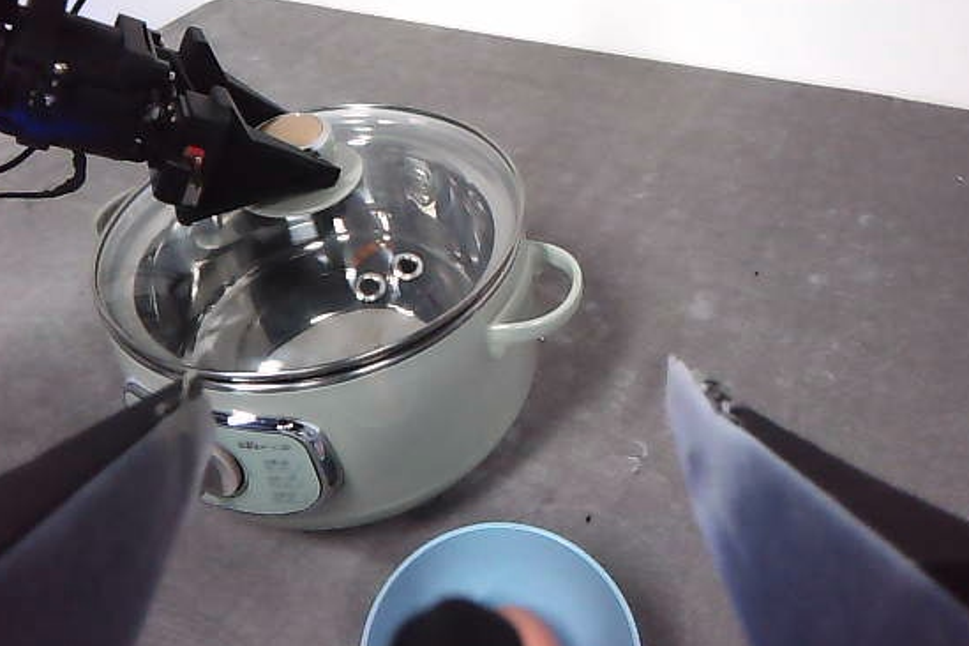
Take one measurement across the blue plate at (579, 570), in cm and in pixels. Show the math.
Actual size: about 10.9 cm
Edges: (378, 594), (622, 594)
Apparent size = 622 - 378 = 244 px
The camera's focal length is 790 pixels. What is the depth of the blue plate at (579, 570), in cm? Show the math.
Distance = focal length * actual size / apparent size = 790 * 10.9 / 244 = 35.3 cm
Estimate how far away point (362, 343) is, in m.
0.532
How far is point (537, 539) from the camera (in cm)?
38.0
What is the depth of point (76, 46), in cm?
34.3
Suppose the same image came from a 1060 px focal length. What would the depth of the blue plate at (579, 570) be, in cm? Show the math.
Distance = focal length * actual size / apparent size = 1060 * 10.9 / 244 = 47.4 cm
